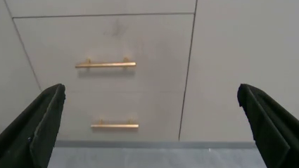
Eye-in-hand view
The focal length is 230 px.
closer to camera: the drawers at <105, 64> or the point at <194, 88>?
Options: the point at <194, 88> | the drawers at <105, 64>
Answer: the drawers at <105, 64>
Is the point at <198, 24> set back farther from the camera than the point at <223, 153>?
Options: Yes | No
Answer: No
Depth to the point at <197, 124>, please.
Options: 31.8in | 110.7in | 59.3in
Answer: 31.8in
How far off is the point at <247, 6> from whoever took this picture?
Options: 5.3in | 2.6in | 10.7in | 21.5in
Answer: 21.5in
